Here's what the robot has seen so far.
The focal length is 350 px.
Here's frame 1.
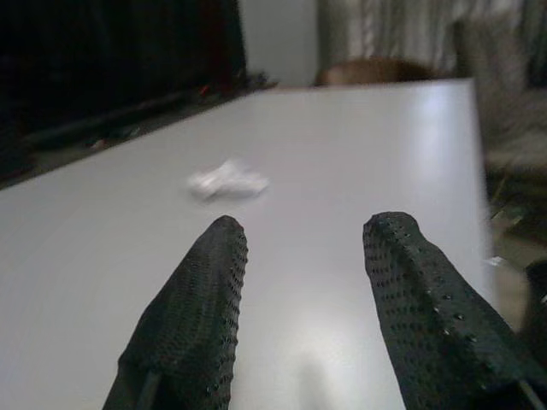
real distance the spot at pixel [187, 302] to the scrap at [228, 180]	367 mm.
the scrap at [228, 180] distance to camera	425 mm.
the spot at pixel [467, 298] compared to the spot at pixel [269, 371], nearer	The spot at pixel [467, 298].
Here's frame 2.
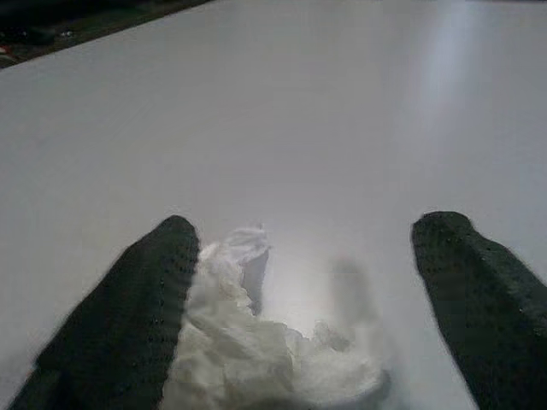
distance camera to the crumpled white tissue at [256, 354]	100 mm.
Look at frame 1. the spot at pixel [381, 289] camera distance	88 mm.
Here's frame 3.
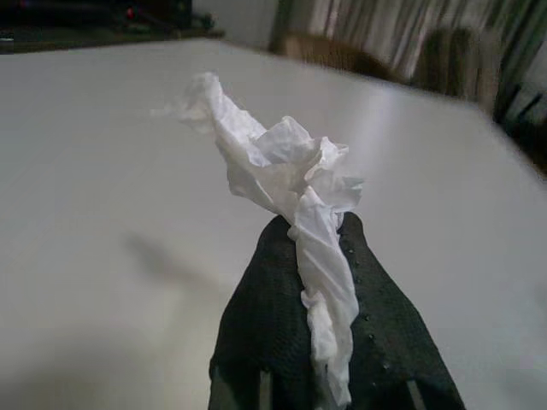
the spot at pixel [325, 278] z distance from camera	63 mm.
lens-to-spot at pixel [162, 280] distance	158 mm.
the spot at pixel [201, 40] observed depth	701 mm.
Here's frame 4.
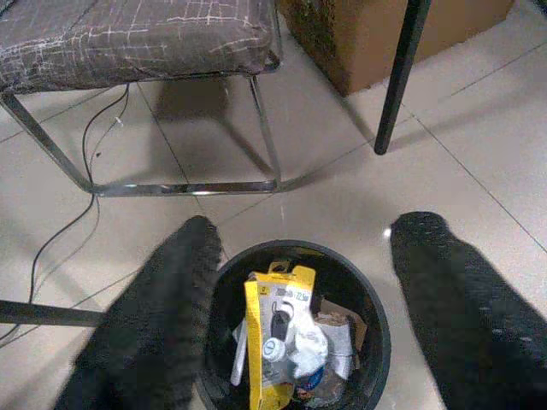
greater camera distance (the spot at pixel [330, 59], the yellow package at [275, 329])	The spot at pixel [330, 59].
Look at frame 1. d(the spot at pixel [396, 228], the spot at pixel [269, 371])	146 mm.
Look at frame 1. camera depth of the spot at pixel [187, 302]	64 mm.
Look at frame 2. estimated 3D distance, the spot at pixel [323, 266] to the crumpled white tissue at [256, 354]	57 mm.
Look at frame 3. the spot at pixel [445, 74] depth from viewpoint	996 mm.
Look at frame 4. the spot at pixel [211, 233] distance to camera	97 mm.
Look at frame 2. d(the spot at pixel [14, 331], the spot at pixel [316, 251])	121 mm.
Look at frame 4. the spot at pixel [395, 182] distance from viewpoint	755 mm.
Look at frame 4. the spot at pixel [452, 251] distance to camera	76 mm.
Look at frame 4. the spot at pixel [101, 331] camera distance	64 mm.
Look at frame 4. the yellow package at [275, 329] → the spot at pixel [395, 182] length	444 mm.
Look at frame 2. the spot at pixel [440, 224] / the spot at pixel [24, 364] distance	141 mm.
